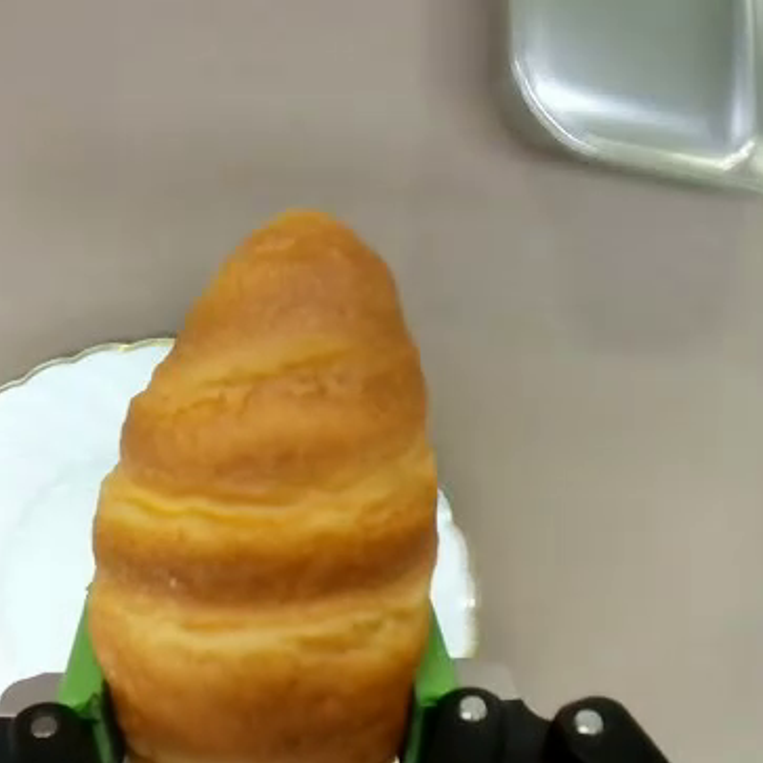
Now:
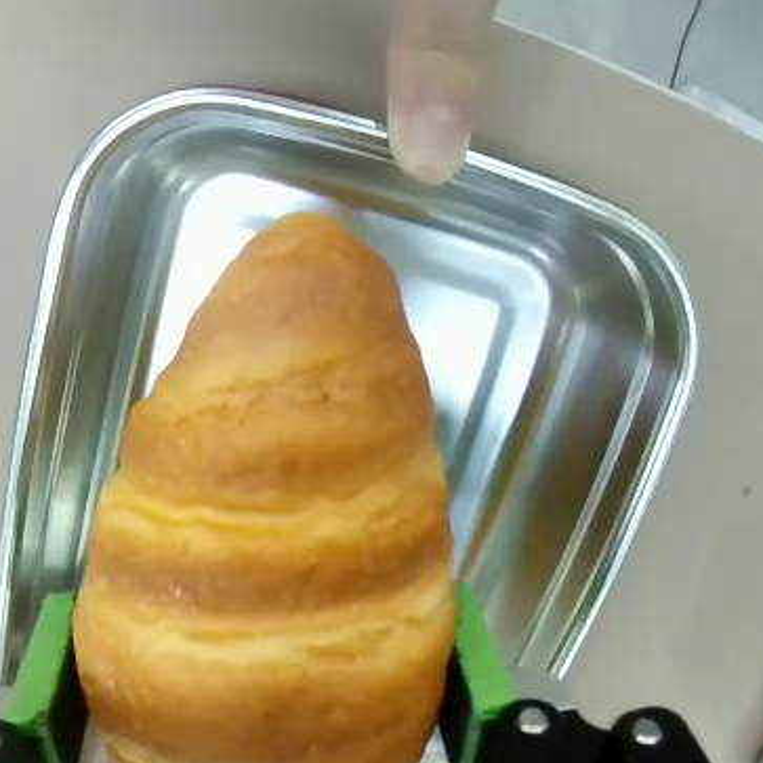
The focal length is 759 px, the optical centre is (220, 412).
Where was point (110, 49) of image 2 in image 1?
out of view
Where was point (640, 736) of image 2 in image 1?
on the gripper
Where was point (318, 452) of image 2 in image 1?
moved
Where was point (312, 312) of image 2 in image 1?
moved
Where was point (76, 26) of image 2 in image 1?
out of view
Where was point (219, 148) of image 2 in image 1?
out of view
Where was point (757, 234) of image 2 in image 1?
out of view
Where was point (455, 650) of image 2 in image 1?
on the gripper
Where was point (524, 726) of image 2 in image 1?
on the gripper
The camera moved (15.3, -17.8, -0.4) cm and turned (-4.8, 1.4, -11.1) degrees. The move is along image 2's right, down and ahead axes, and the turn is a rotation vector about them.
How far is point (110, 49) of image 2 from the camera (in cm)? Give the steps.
In image 1: out of view, so can't triangulate
Depth by eye ~ 17.3 cm
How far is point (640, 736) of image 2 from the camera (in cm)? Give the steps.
In image 1: it moves with the camera, so can't triangulate
Depth by eye ~ 8.8 cm
